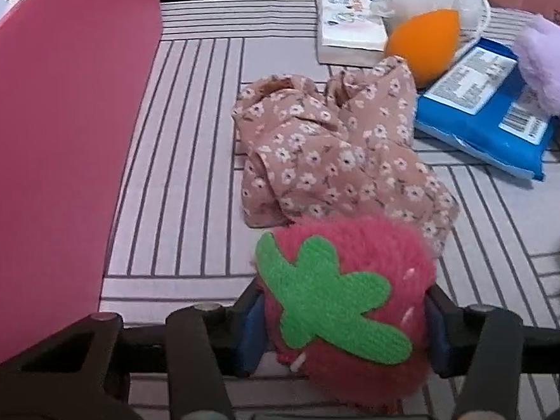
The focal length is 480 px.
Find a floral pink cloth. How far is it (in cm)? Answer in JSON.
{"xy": [336, 159], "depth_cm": 16.5}
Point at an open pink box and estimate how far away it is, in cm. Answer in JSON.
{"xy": [19, 140], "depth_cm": 10.3}
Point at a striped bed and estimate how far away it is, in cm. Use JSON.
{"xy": [184, 165], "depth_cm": 21.9}
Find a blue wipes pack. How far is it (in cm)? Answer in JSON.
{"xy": [482, 108], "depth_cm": 24.2}
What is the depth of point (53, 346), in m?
0.08
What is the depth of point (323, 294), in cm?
13.3
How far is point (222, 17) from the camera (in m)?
0.34
